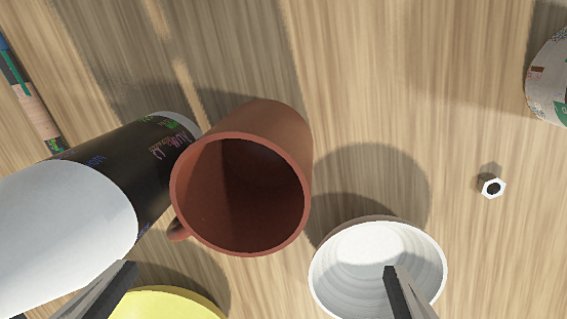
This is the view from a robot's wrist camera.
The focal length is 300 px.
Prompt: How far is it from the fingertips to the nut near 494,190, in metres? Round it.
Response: 0.22 metres

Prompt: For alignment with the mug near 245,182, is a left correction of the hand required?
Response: yes

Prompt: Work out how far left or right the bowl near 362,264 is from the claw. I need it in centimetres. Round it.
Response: right by 6 centimetres

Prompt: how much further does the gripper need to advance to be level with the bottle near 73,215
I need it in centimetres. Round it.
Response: 4 centimetres

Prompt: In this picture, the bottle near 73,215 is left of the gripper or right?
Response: left

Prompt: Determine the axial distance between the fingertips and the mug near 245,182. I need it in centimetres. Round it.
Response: 15 centimetres

